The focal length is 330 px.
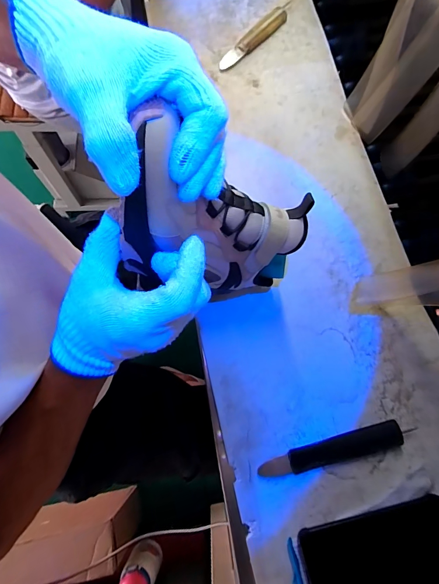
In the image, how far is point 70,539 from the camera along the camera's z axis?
732 millimetres

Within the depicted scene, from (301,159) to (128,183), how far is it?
0.362 meters

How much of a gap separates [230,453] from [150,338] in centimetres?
20.7

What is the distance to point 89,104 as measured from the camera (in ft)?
0.639

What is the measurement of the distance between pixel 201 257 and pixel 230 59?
46.8 cm

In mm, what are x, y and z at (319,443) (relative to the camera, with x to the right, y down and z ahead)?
(114, 174, 374)

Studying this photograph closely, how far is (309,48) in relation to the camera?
0.561m

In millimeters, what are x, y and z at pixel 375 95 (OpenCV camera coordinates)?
(222, -282, 467)

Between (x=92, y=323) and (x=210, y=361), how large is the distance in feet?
0.613

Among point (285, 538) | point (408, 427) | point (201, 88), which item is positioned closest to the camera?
point (201, 88)

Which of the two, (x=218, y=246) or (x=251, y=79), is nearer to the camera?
(x=218, y=246)

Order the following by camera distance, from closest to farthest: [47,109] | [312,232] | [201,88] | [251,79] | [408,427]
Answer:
1. [201,88]
2. [408,427]
3. [312,232]
4. [251,79]
5. [47,109]

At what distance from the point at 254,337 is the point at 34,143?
2.811 feet

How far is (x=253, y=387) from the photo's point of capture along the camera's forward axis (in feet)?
1.307

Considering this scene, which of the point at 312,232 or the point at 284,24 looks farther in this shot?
the point at 284,24

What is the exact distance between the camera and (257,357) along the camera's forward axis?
16.20 inches

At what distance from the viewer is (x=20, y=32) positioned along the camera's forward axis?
21.6cm

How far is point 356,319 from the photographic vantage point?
1.390 ft

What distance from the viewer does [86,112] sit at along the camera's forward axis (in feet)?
0.645

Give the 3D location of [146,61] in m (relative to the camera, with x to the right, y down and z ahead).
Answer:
(-0.047, -0.147, 0.207)

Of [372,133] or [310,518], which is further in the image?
[372,133]

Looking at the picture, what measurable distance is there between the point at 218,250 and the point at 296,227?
0.081 meters

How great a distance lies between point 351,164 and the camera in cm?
49.3
